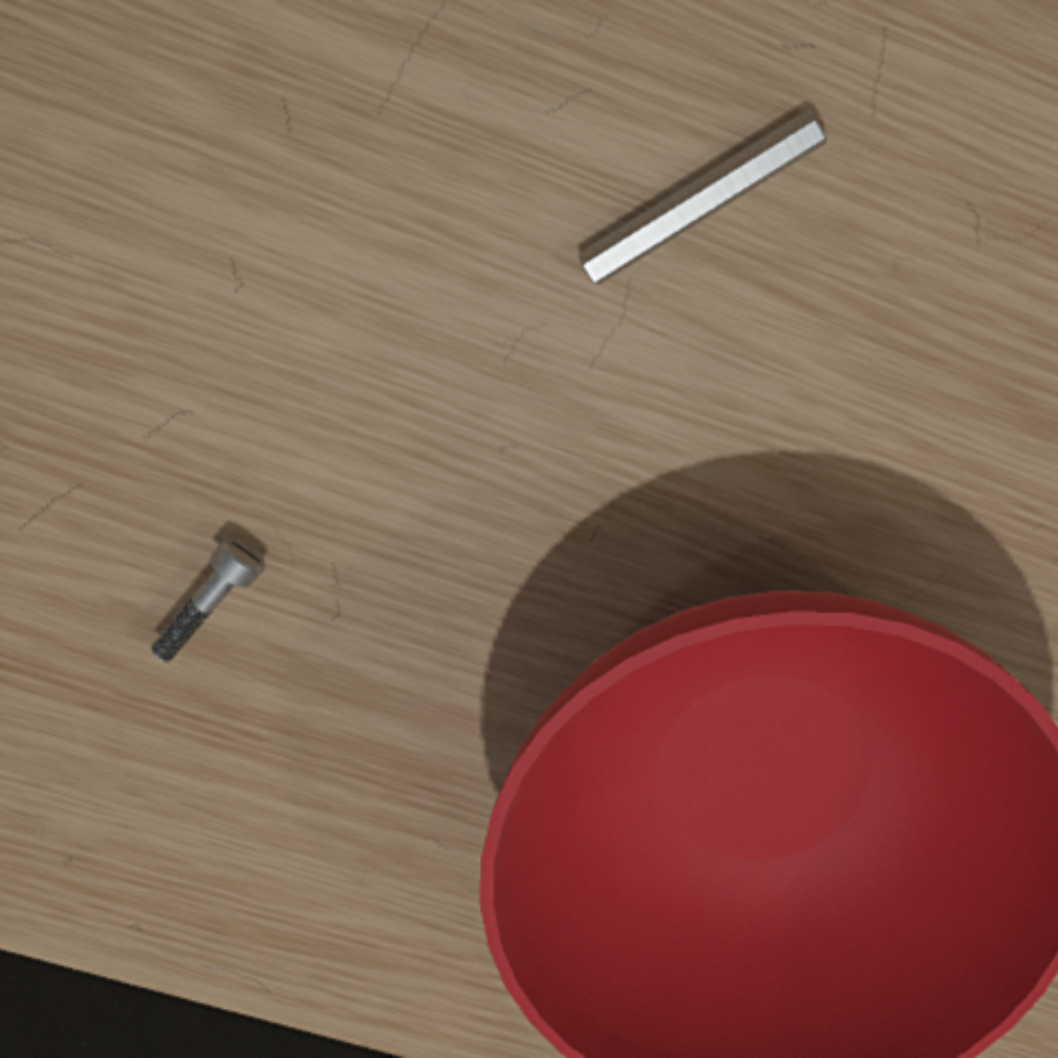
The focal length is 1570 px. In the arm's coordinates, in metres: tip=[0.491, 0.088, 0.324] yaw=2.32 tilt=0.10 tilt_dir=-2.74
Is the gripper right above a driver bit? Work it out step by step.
Driver bit: pixel (704, 197)
Going straight down, the gripper lands at: (578, 211)
Offset right in the picture ≈ 0.026 m
Offset up in the picture ≈ 0.004 m
Picture right, in the arm's axes = (cos(yaw), sin(yaw)) = (cos(2.32), sin(2.32)) = (-0.681, 0.732)
Picture up, in the arm's axes = (-sin(yaw), cos(yaw)) = (-0.732, -0.681)
Move = offset right × picture right + offset up × picture up = 0.026 × (-0.681, 0.732) + 0.004 × (-0.732, -0.681) = (-0.021, 0.016) m
New position = tip + move = (0.491, 0.088) + (-0.021, 0.016) = (0.470, 0.104) m
Length of the move = √((-0.021)² + 0.016²) = 0.026 m
Lined up (within 0.02 m)? 0.026 ≥ 0.02, so no
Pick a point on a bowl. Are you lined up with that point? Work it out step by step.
Bowl: pixel (787, 840)
Going straight down, the gripper lands at: (578, 211)
Offset right in the picture ≈ 0.049 m
Offset up in the picture ≈ -0.160 m
Picture right, in the arm's axes = (cos(yaw), sin(yaw)) = (cos(2.32), sin(2.32)) = (-0.681, 0.732)
Picture up, in the arm's axes = (-sin(yaw), cos(yaw)) = (-0.732, -0.681)
Move = offset right × picture right + offset up × picture up = 0.049 × (-0.681, 0.732) + (-0.160) × (-0.732, -0.681) = (0.084, 0.145) m
New position = tip + move = (0.491, 0.088) + (0.084, 0.145) = (0.575, 0.233) m
Length of the move = √(0.084² + 0.145²) = 0.168 m
Lined up (within 0.02 m)? 0.168 ≥ 0.02, so no
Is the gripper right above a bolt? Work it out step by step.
Bolt: pixel (212, 591)
Going straight down, the gripper lands at: (578, 211)
Offset right in the picture ≈ -0.085 m
Offset up in the picture ≈ -0.083 m
Picture right, in the arm's axes = (cos(yaw), sin(yaw)) = (cos(2.32), sin(2.32)) = (-0.681, 0.732)
Picture up, in the arm's axes = (-sin(yaw), cos(yaw)) = (-0.732, -0.681)
Move = offset right × picture right + offset up × picture up = -0.085 × (-0.681, 0.732) + (-0.083) × (-0.732, -0.681) = (0.119, -0.006) m
New position = tip + move = (0.491, 0.088) + (0.119, -0.006) = (0.610, 0.082) m
Length of the move = √(0.119² + (-0.006)²) = 0.119 m
Lined up (within 0.02 m)? 0.119 ≥ 0.02, so no
